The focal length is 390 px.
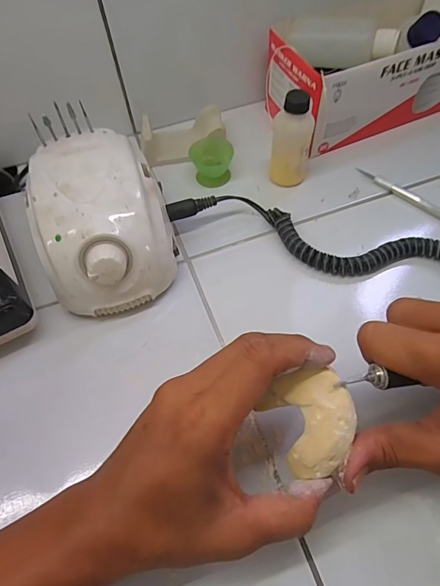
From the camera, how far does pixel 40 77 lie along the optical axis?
414 millimetres

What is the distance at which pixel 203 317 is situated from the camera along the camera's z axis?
1.051 feet

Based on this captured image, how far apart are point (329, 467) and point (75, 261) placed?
0.215 meters

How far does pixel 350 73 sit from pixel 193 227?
0.195 meters

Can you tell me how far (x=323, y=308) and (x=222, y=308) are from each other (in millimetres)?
83

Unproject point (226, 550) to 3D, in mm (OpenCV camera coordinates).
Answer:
(3, 127, 191)

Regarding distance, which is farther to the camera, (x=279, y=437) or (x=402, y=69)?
(x=402, y=69)

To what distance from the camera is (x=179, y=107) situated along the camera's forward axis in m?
0.455

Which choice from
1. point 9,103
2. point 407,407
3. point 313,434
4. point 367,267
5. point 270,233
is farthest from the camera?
point 9,103

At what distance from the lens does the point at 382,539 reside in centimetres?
23.4

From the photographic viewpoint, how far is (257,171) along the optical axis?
1.325ft

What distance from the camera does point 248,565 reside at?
9.09 inches

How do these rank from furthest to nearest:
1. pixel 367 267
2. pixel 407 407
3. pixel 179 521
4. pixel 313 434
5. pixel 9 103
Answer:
pixel 9 103, pixel 367 267, pixel 407 407, pixel 313 434, pixel 179 521

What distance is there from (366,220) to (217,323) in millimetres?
175

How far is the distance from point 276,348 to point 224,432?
48 mm

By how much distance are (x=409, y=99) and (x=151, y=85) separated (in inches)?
11.33

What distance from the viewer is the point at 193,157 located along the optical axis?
1.265ft

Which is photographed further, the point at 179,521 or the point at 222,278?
the point at 222,278

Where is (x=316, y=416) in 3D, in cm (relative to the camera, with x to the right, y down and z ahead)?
(5.3, 6.8, 21.3)

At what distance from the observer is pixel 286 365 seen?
0.644 feet

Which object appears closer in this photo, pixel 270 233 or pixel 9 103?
pixel 270 233

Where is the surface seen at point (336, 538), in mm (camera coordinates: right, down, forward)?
(71, 150, 236)

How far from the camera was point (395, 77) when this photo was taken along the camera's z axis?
1.201 feet
